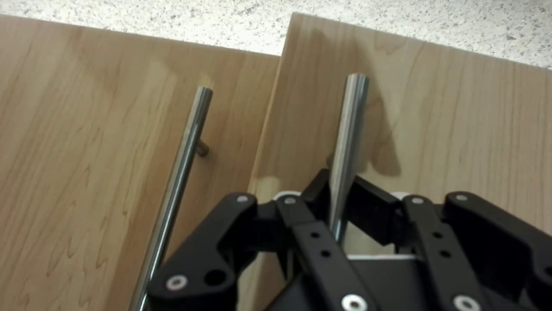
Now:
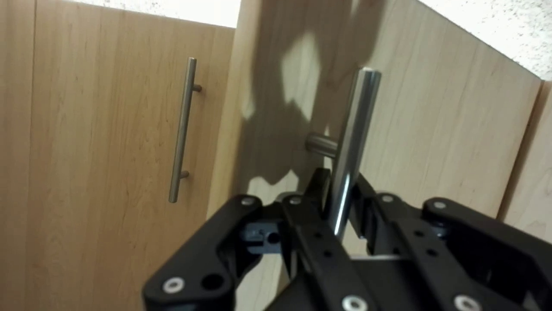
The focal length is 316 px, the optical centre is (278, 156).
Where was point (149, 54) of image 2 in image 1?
[115, 91]
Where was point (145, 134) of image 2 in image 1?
[73, 239]
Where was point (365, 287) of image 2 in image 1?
on the gripper
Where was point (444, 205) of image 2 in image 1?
on the gripper
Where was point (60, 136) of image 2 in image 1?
out of view
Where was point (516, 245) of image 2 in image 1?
on the gripper
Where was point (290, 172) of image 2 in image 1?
moved
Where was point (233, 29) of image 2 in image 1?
[276, 58]
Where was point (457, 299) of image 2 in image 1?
on the gripper
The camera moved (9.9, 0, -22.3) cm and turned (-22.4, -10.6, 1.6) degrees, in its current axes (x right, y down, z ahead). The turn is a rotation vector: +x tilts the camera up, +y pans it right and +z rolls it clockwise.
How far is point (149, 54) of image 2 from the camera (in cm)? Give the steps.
Same point in image 1: (115, 91)
Lens distortion: small
Without the rotation = (115, 91) rotated by (22.4, 10.6, -1.6) degrees = (160, -41)
Parallax in y = -41 − 54 = -95 px
Pixels from centre = -41 − 156 = -197 px
Depth = (focal length × move down − pixels from centre × move ahead) ÷ parallax = (316 × 0 − (-197) × (-22.3)) ÷ (-95) = (0 − 4393.1) ÷ (-95) = -4393.1 ÷ (-95) = 46.2 cm
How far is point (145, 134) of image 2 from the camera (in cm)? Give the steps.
Same point in image 1: (73, 239)
Lens distortion: small
Without the rotation = (73, 239) rotated by (22.4, 10.6, -1.6) degrees = (153, 116)
Parallax in y = 116 − 134 = -18 px
Pixels from centre = 116 − 156 = -40 px
Depth = (focal length × move down − pixels from centre × move ahead) ÷ parallax = (316 × 0 − (-40) × (-22.3)) ÷ (-18) = (0 − 892) ÷ (-18) = -892 ÷ (-18) = 49.6 cm
